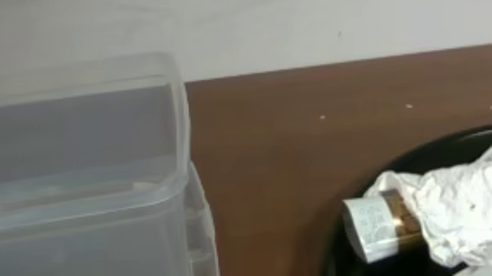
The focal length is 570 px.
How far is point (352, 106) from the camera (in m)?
0.534
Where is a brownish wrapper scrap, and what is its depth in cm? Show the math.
Position in the image: (388, 212)
Opposite edges: (364, 193), (394, 253)
Size in the image = √((394 - 364)² + (253 - 193)²) = 67 px
Actual size ≈ 4.0 cm
Distance from the camera = focal length × actual size / size in the image = 570 × 4.0 / 67 = 34.0 cm
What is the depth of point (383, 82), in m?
0.570
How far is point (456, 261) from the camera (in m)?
0.306
